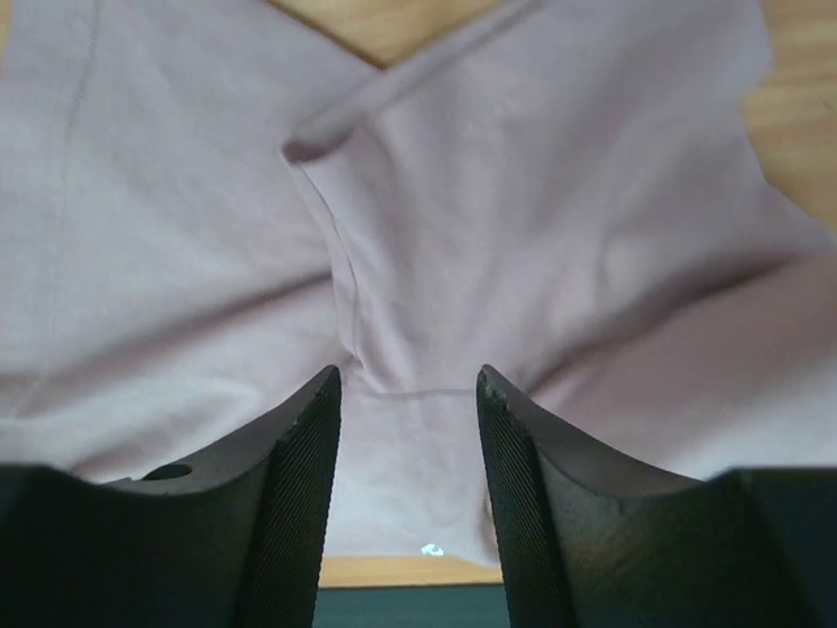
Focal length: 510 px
Looking down the gripper's axis, how far ahead of the tips is the cloth at (539, 199)?
about 85 mm
Is the cloth at (539, 199) leftward or rightward of the gripper?
right
